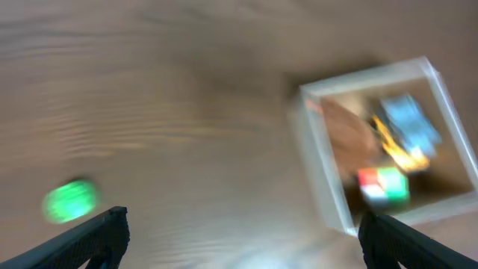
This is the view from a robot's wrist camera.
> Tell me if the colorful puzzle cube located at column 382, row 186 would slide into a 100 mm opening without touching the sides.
Yes.
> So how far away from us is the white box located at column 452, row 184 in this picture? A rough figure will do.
338 mm.
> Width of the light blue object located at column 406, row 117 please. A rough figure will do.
46 mm.
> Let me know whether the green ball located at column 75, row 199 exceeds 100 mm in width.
No.
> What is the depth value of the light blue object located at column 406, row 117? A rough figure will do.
351 mm.
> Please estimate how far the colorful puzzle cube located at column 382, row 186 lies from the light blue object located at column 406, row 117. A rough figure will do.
107 mm.
